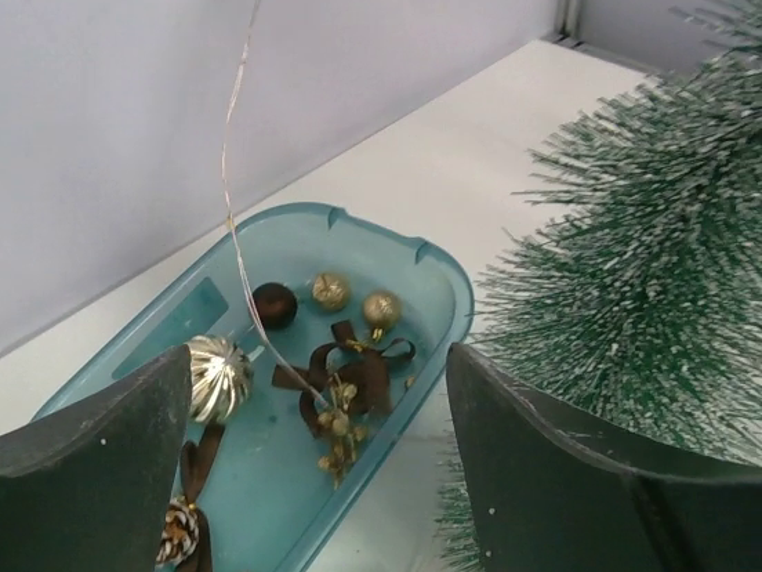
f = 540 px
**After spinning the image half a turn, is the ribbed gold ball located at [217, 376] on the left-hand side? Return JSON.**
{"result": "no"}

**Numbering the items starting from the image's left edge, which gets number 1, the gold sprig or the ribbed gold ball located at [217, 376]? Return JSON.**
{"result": "the ribbed gold ball"}

